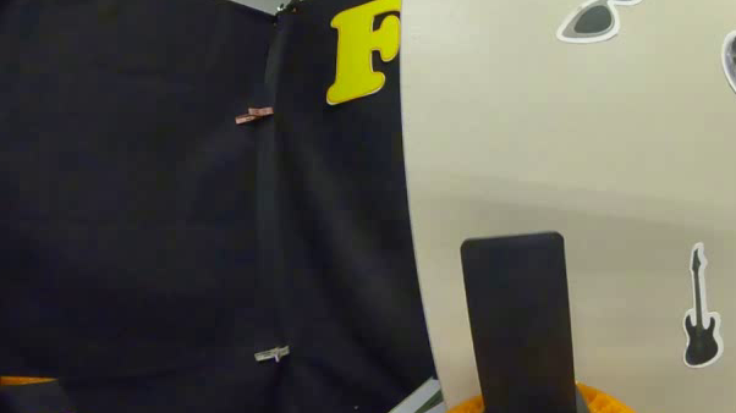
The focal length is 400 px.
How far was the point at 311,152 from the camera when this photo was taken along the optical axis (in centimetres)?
64.8

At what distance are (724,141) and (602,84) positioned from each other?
0.158ft

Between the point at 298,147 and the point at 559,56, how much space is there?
0.58 metres

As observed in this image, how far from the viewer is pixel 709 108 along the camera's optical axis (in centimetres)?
8.7

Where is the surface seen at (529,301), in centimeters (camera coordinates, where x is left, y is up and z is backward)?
(-4.1, -2.9, -9.4)

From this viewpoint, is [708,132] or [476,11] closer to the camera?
[708,132]

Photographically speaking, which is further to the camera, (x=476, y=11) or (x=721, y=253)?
(x=476, y=11)

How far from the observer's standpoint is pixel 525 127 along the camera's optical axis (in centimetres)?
11.6

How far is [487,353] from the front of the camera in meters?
0.10

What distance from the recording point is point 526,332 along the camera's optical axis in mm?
94

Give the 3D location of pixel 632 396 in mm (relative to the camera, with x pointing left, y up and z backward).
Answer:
(-92, -86, -107)

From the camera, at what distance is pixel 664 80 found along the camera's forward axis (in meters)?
0.09

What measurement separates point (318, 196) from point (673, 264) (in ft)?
1.88

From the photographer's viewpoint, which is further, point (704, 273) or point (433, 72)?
point (433, 72)

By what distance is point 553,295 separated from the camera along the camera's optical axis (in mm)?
92

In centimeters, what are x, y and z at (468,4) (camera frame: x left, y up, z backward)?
(-3.0, 8.5, -12.5)

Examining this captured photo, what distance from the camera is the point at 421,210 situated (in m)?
0.14

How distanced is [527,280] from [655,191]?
5.5 cm

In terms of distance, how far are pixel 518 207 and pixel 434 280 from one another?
4.3cm

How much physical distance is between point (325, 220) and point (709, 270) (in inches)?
22.47

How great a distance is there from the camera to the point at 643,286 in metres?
0.10
